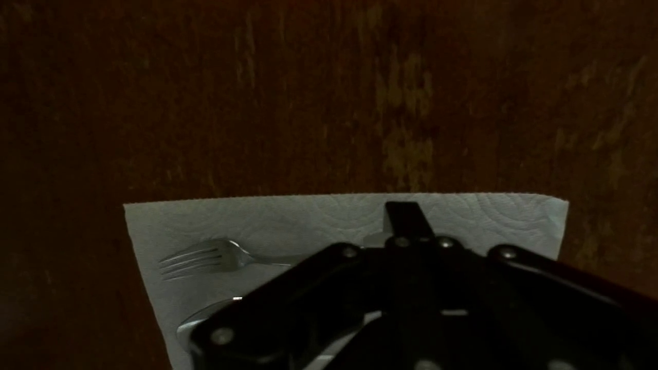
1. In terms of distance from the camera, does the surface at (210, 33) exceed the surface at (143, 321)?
no
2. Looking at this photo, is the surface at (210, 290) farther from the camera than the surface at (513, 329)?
yes
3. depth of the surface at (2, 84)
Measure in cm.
23.1 centimeters
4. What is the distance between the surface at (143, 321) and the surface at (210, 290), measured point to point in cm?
7.1 centimeters
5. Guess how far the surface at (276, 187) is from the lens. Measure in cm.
23.7 centimeters
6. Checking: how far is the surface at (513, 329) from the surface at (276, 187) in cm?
17.6 centimeters
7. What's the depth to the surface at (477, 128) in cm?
21.3 centimeters
